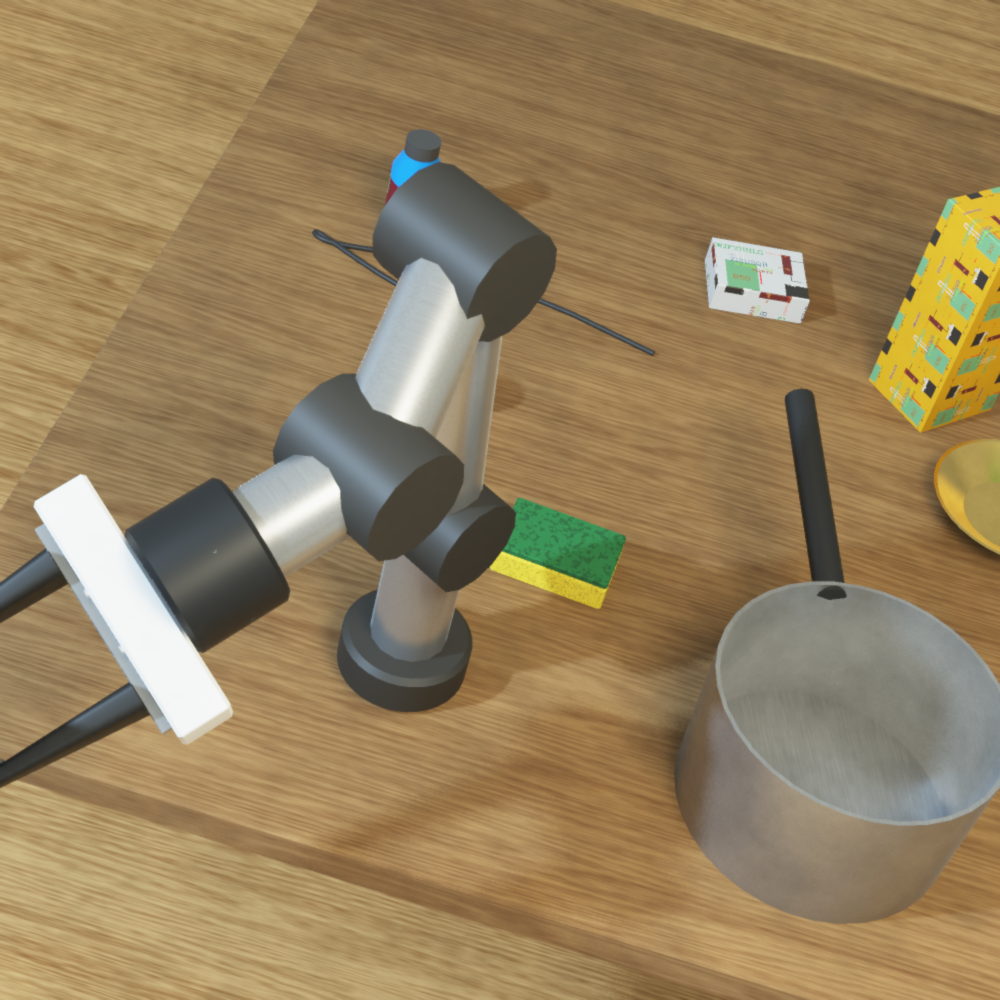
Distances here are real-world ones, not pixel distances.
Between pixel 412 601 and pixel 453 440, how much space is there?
156 mm

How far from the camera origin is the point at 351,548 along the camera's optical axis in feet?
4.500

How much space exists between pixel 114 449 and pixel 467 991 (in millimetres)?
997

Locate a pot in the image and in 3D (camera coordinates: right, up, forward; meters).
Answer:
(837, 734), at (0.240, -0.167, 1.330)

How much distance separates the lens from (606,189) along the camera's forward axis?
1.762 m

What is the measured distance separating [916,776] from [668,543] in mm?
260

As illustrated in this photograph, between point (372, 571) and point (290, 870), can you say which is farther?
point (290, 870)

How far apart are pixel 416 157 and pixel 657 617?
0.466 m

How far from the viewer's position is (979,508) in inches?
60.39

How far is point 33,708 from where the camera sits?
1216 millimetres

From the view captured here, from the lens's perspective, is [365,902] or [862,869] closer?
[862,869]

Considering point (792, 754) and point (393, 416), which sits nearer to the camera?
point (393, 416)

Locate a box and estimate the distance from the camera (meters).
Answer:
(756, 280), 1.658 meters

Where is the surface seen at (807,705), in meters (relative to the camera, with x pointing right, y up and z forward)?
(0.221, -0.147, 1.344)

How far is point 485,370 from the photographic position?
106.8 centimetres

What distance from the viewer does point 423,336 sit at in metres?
0.981

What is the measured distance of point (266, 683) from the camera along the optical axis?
126.8 cm

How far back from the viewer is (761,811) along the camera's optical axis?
3.847 ft

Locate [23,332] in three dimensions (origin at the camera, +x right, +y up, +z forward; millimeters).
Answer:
(-710, 249, 2789)
